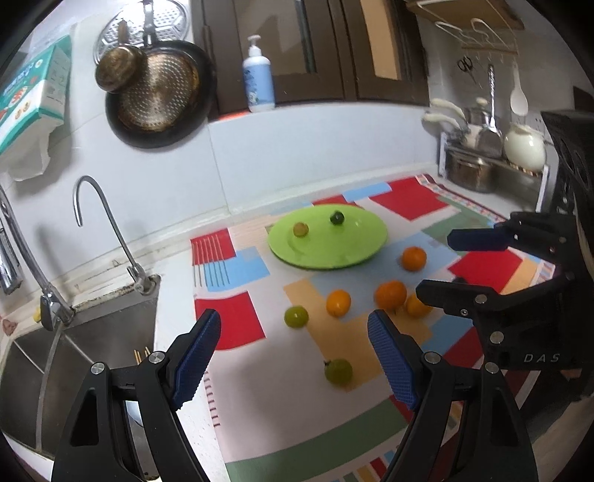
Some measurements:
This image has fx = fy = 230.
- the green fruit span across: 3.0 cm
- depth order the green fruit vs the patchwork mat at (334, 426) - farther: the green fruit
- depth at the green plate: 38.9 cm
